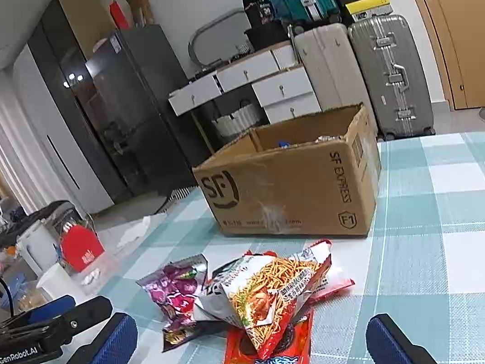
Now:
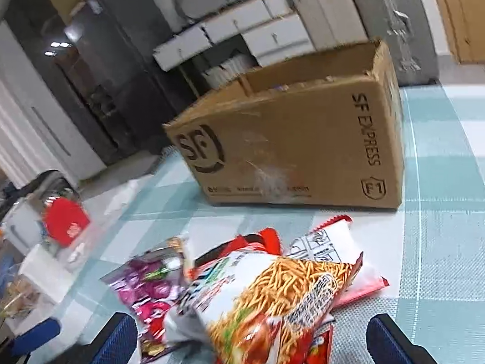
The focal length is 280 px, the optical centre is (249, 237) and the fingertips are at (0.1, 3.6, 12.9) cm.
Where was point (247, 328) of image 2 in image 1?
[255, 295]
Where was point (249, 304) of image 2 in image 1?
[256, 281]
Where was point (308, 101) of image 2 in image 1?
[299, 157]
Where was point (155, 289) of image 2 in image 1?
[184, 287]
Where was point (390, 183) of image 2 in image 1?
[359, 215]
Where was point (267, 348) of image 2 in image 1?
[267, 308]
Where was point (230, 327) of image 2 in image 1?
[244, 294]
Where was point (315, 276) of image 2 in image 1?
[299, 268]
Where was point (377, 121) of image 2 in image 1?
[347, 171]
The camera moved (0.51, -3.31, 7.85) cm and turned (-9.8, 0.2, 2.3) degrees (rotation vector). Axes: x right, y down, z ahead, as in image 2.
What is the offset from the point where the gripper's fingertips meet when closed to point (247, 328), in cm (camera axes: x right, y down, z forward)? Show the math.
Match in image 1: (255, 295)
Lens distortion: small
Without the rotation = (255, 295) rotated by (9.8, -0.2, -2.3) degrees = (255, 246)
Parallax in y = 246 - 328 = -82 px
Pixels from centre = 246 - 237 = 9 px
Depth = (focal length × move down - pixels from centre × move ahead) / parallax = (280 × (-3.31) - 9 × 7.85) / (-82) = (-926.8 - 70.65) / (-82) = -997.45 / (-82) = 12.2 cm
Right of the camera = (x - centre x) × depth / focal length = (247 - 249) × 12.2 / 280 = -0.1 cm
Down from the camera = (y - centre y) × depth / focal length = (328 - 237) × 12.2 / 280 = 4.0 cm
From the fingertips = (right, down, depth) - fingertips = (-0.1, 4.0, 12.2) - (0.1, 3.6, 12.9) = (-0.2, 0.4, -0.7) cm
If I closed now, would that point be between the fingertips? yes
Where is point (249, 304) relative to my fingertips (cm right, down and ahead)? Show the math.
Match in image 1: (256, 281)
Lens distortion: small
Without the rotation = (256, 281) rotated by (9.8, -0.2, -2.3) degrees = (256, 232)
Parallax in y = 232 - 304 = -72 px
Pixels from centre = 232 - 237 = -5 px
Depth = (focal length × move down - pixels from centre × move ahead) / parallax = (280 × (-3.31) - (-5) × 7.85) / (-72) = (-926.8 - (-39.25)) / (-72) = -887.55 / (-72) = 12.3 cm
Right of the camera = (x - centre x) × depth / focal length = (249 - 249) × 12.3 / 280 = 0.0 cm
Down from the camera = (y - centre y) × depth / focal length = (304 - 237) × 12.3 / 280 = 2.9 cm
From the fingertips = (right, down, depth) - fingertips = (0.0, 2.9, 12.3) - (0.1, 3.6, 12.9) = (-0.1, -0.7, -0.6) cm
If I closed now, would that point be between the fingertips? yes
